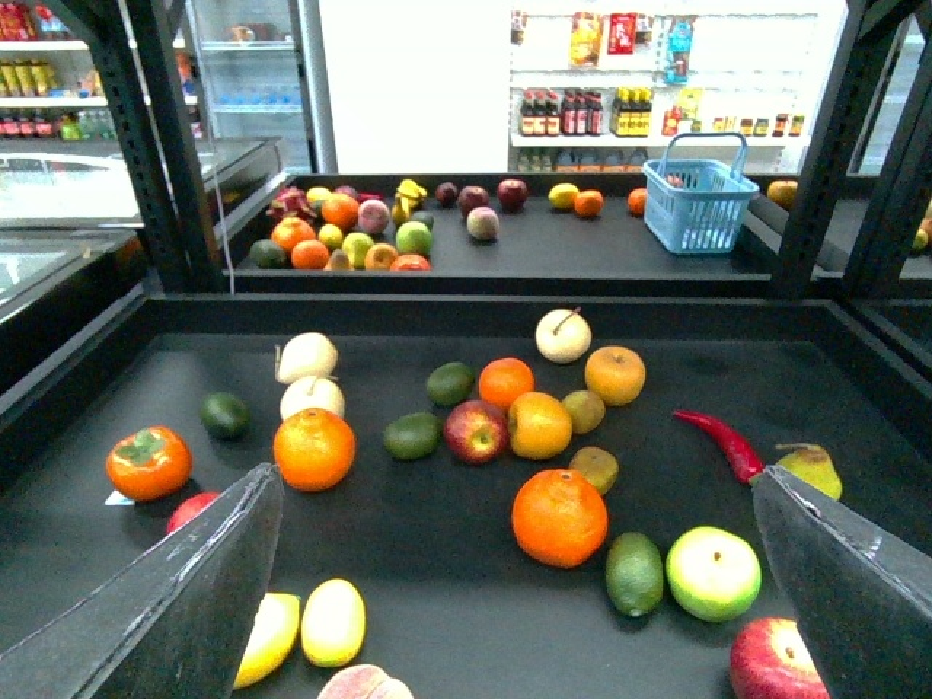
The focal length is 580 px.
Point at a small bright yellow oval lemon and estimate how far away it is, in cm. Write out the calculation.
Pixel: (332, 622)
Edges: (302, 623), (366, 623)
Size in pixels = 366 - 302 = 64 px
True size ≈ 5.5 cm
Depth = focal length × true size / size in pixels = 580 × 5.5 / 64 = 49.8 cm
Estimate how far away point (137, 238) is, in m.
1.02
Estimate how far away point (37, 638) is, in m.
0.06
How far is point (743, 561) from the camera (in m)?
0.53
